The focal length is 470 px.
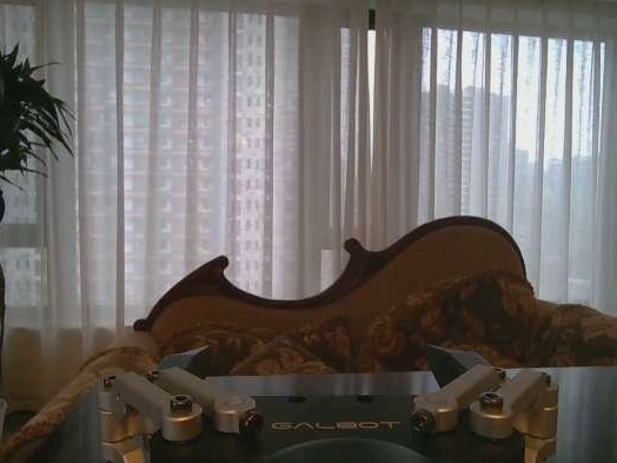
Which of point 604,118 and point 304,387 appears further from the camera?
point 604,118

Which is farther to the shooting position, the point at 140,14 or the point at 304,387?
the point at 140,14

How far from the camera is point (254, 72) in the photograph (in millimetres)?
2472

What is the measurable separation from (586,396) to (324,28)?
7.670ft

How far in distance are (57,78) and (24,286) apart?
1073 mm

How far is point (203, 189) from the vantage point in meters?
2.429

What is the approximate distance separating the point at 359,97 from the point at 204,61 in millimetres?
852

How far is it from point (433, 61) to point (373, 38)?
371 millimetres

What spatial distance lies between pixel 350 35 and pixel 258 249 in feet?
4.157

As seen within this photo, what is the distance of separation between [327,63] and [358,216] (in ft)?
2.777

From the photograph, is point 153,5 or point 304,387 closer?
point 304,387

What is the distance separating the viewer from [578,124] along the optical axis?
2.818 m

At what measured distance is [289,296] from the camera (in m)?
2.512

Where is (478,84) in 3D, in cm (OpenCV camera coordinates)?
(97.7, -84.6, 272.1)

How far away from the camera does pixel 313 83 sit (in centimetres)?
253.1

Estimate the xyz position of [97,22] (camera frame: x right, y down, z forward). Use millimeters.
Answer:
(-1068, -1052, 2337)

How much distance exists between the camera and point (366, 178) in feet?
8.542

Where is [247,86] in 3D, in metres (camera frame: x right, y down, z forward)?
(-0.322, -0.762, 2.465)

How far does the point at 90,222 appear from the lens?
7.662ft

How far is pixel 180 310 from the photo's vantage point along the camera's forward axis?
1803mm

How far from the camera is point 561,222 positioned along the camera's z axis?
9.169 ft
